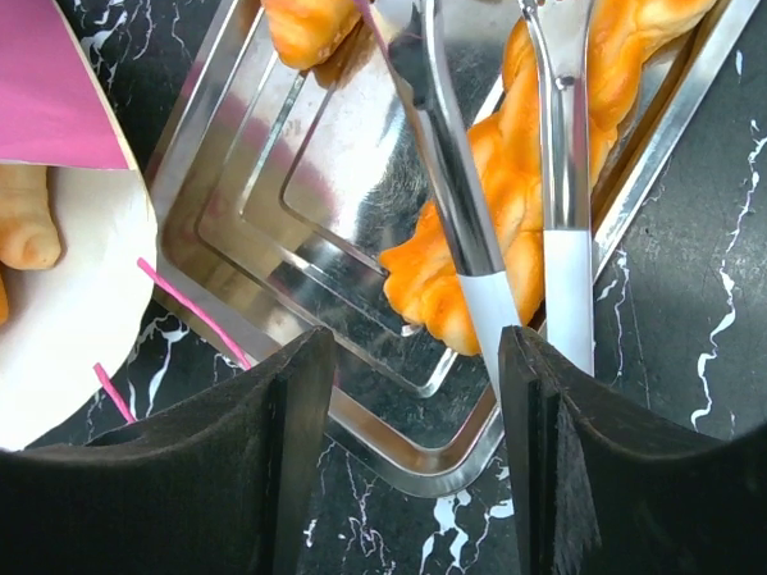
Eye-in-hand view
[request] Of the two upright gridlines in a rule-of-thirds overlay, which one, left or right, is more distant from the paper bag near (3, 95)?
[reply] Right
[request] If only the right half of the picture were kept, would the part of the paper bag near (3, 95) be cropped out?
[reply] Yes
